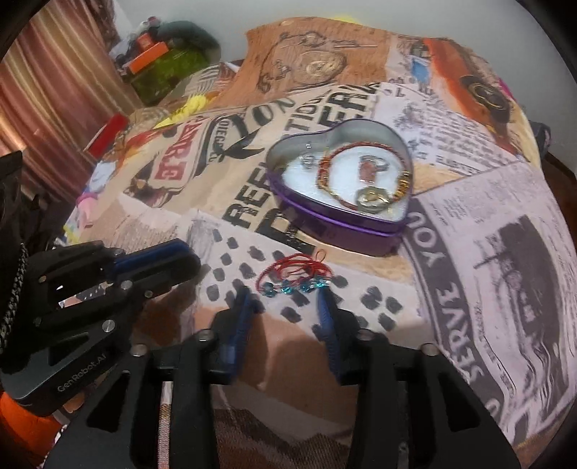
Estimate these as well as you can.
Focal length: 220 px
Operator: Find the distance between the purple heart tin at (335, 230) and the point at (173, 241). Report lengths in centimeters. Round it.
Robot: Close to 10 cm.
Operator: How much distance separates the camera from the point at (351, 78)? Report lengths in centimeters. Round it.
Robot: The depth is 33 cm.
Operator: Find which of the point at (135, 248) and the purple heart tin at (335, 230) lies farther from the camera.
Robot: The point at (135, 248) is further.
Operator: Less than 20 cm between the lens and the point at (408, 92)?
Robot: nope
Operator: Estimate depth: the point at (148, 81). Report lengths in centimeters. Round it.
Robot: 104 cm.
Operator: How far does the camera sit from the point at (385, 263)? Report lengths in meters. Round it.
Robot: Depth: 0.12 m.
